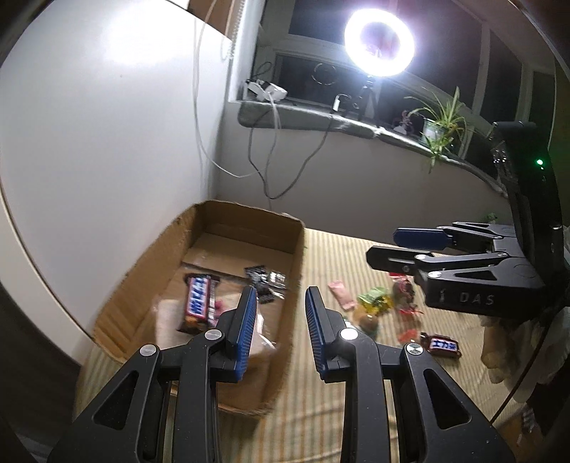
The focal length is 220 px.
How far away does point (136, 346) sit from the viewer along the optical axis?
17.8cm

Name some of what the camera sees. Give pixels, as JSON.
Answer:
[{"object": "cardboard box", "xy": [298, 249]}]

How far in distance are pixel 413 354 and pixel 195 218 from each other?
0.325 m

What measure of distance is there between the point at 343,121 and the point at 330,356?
2.165ft

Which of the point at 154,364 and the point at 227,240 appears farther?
the point at 227,240

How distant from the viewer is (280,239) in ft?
1.114

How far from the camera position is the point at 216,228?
0.349 metres

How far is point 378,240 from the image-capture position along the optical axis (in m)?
0.821

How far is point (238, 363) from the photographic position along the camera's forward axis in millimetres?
70

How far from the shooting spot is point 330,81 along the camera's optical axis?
1.156 metres

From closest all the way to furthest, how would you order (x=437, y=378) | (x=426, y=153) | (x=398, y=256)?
(x=437, y=378) < (x=398, y=256) < (x=426, y=153)

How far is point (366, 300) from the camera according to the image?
290 millimetres

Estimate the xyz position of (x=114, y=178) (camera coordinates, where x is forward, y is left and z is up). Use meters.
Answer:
(0.207, 0.207, 0.073)

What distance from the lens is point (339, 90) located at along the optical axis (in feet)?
3.905

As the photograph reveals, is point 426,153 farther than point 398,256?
Yes

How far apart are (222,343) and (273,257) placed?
259mm

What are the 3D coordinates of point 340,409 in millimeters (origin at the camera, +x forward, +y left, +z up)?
(167, -61, -176)

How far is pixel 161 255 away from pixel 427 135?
0.890 meters
